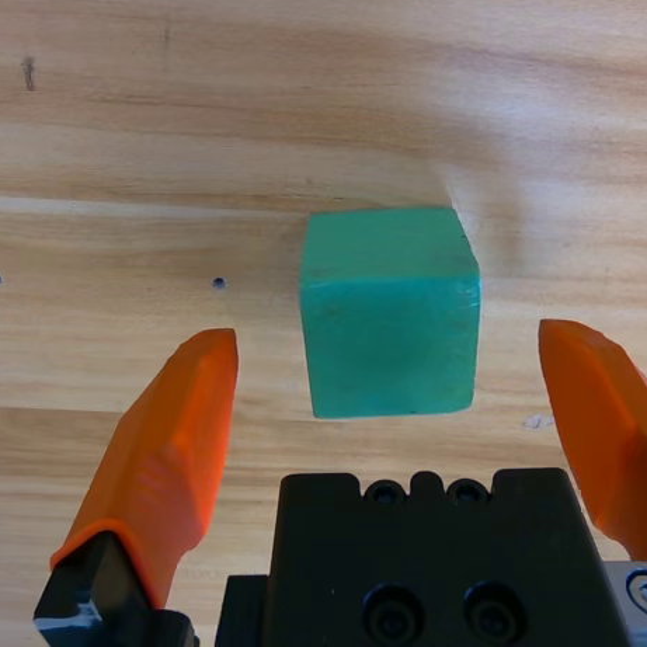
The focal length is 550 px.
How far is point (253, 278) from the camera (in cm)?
16.5
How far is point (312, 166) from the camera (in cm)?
14.7
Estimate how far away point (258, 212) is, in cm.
15.4
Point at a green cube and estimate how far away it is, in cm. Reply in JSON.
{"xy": [390, 312], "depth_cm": 12.3}
